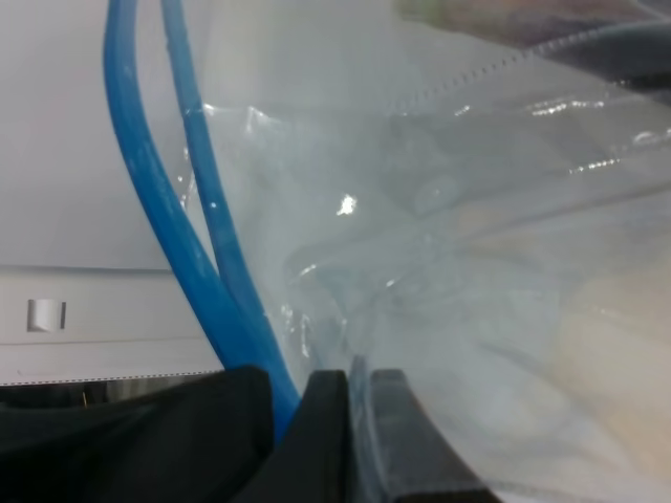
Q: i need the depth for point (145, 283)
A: Around 141.5 centimetres.
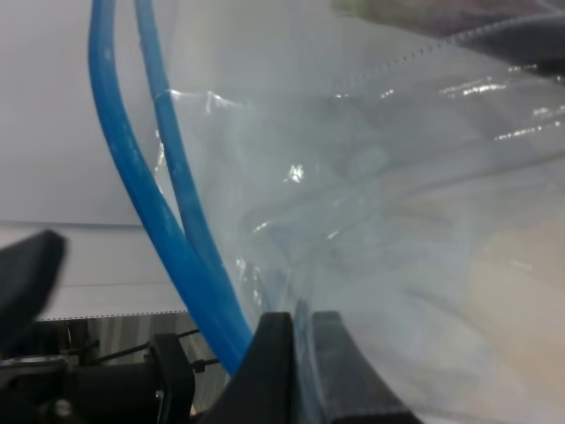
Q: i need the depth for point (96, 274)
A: Around 147.3 centimetres.
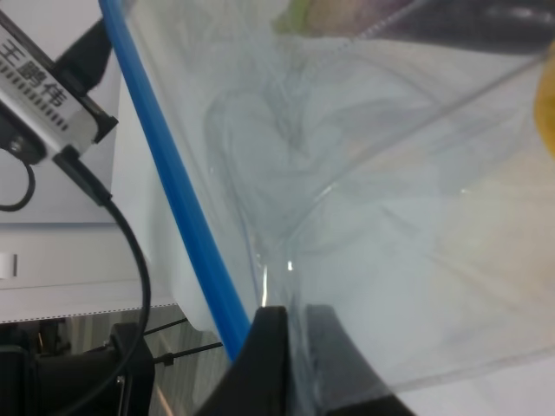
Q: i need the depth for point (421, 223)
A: Around 29.1 centimetres.
